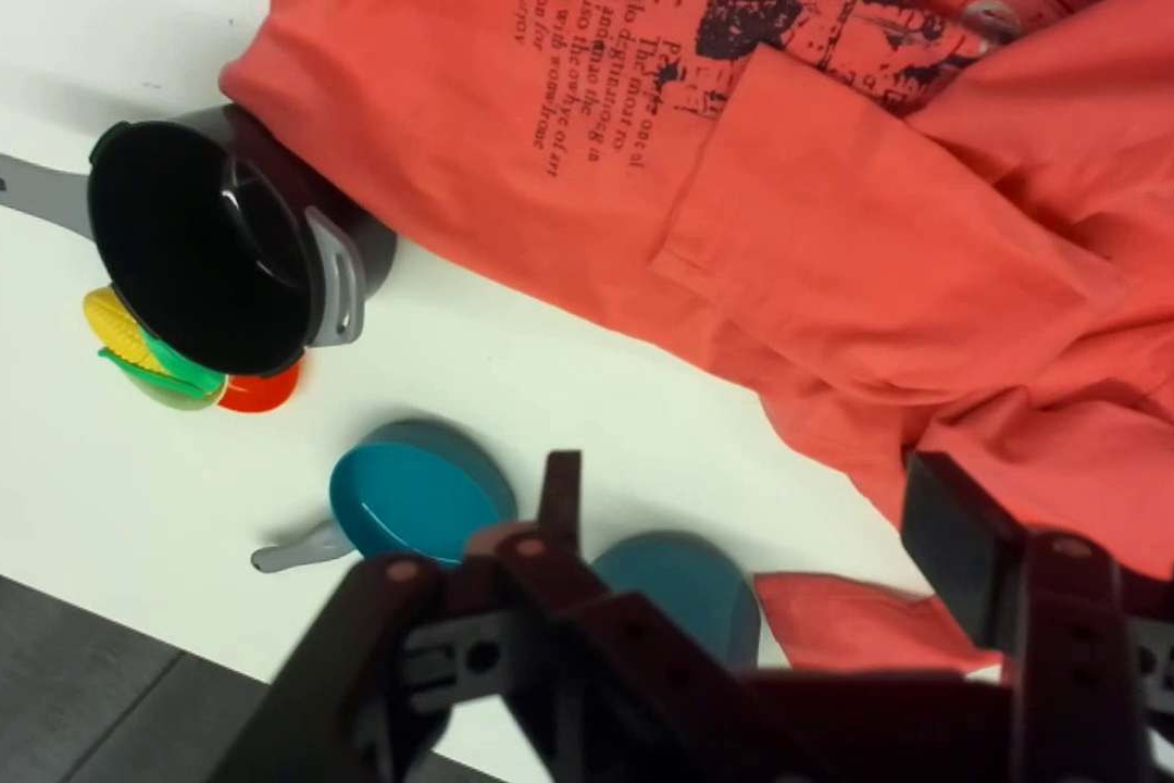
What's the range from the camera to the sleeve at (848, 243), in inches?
13.3 in
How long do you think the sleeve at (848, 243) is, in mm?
168 mm
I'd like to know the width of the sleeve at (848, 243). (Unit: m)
0.106 m
